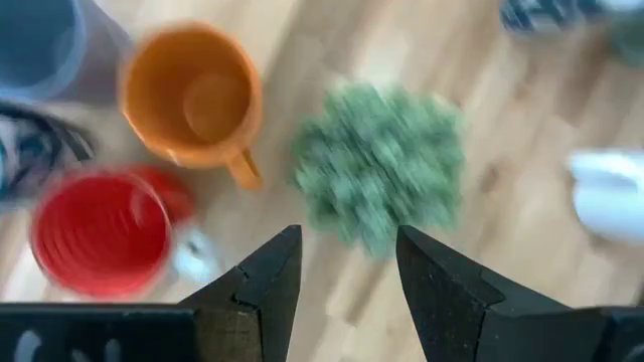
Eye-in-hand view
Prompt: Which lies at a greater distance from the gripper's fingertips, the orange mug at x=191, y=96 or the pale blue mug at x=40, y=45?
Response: pale blue mug

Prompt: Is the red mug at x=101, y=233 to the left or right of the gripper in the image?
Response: left

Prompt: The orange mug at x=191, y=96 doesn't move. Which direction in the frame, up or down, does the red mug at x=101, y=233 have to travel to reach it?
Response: up

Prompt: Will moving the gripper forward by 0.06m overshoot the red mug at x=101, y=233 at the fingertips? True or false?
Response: false

